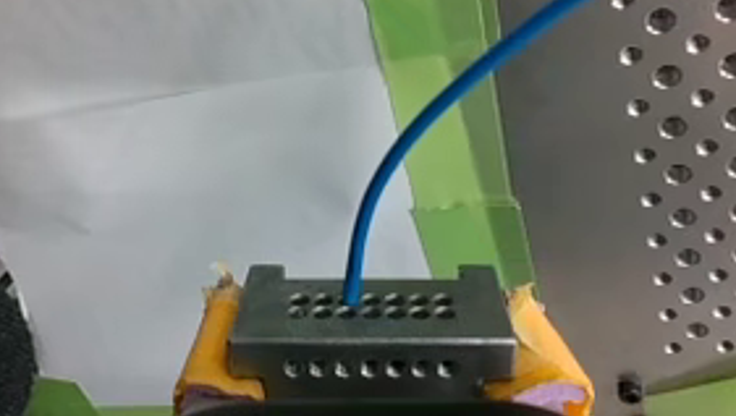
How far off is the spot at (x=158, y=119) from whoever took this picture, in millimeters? about 335 mm
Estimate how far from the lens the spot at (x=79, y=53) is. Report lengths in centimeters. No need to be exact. about 33 cm
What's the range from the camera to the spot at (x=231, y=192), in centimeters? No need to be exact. about 35 cm
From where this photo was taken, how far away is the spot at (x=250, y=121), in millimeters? about 319 mm
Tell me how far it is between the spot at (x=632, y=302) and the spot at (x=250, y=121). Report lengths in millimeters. about 173 mm
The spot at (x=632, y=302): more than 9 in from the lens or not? yes
